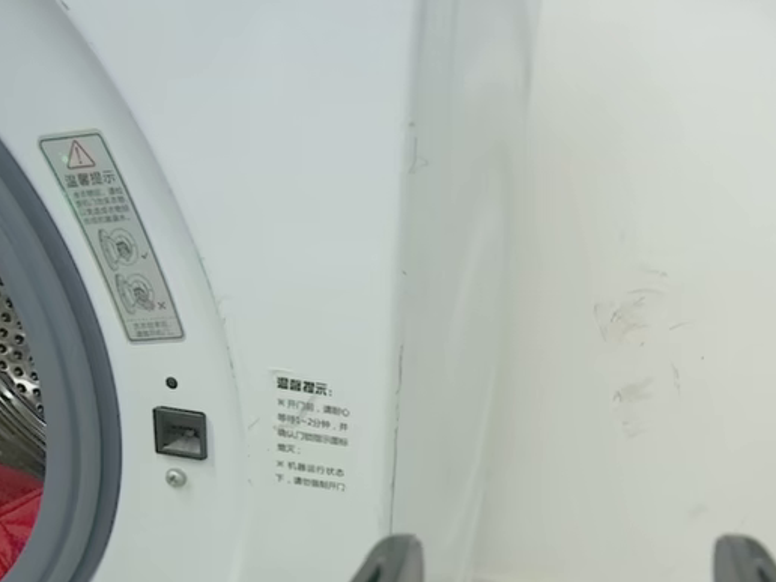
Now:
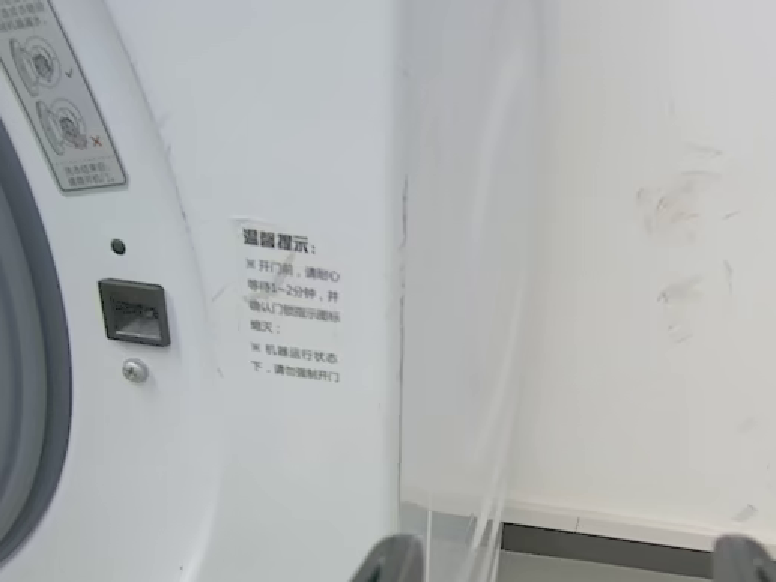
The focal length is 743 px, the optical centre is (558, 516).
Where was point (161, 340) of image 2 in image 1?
[200, 454]
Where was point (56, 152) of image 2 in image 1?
[128, 312]
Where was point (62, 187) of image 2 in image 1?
[130, 337]
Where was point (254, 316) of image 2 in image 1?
[281, 440]
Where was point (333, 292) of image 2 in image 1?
[343, 424]
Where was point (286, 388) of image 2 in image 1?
[301, 494]
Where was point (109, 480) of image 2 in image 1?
[142, 565]
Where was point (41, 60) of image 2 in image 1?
[122, 246]
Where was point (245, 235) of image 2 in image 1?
[279, 381]
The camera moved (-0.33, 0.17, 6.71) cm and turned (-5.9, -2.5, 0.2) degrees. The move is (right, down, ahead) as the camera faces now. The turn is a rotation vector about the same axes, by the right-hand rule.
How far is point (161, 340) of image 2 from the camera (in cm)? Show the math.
Match in image 1: (200, 454)
Lens distortion: small
With the camera's turn undone = (200, 454) rotated by (5.9, 2.5, -0.2) degrees = (234, 379)
Shift in x = 234 - 161 = 73 px
Pixels from centre = 234 - 558 = -324 px
Depth = (focal length * move right - pixels from centre * move ahead) / shift = (743 * (-0.33) - (-324) * 6.71) / 73 = (-245.19 - (-2174.04)) / 73 = 1928.85 / 73 = 26.4 cm
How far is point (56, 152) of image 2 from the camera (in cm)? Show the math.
Match in image 1: (128, 312)
Lens distortion: too large to triangulate
Estimated depth ≈ 23.5 cm
